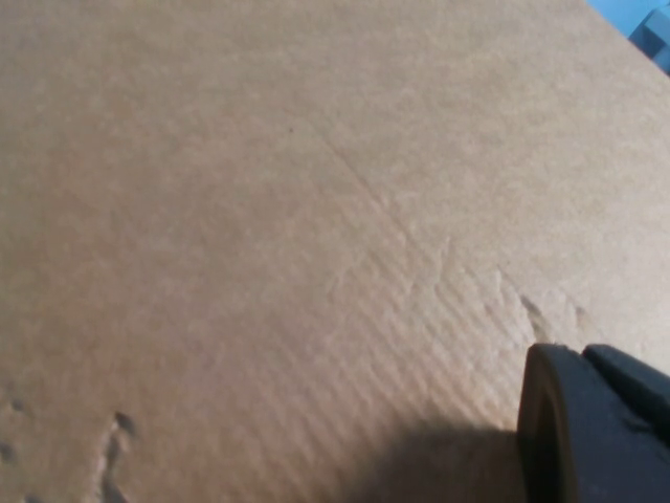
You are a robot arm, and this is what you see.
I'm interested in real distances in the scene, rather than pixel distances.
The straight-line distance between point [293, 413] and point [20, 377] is 4.4 centimetres.
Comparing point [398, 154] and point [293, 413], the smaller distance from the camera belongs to point [293, 413].
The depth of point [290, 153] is 14.7 centimetres.
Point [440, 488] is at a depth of 11.2 centimetres.
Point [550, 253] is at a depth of 15.8 centimetres.
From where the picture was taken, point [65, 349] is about 10.5 centimetres away.
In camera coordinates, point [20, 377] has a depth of 10.0 centimetres.
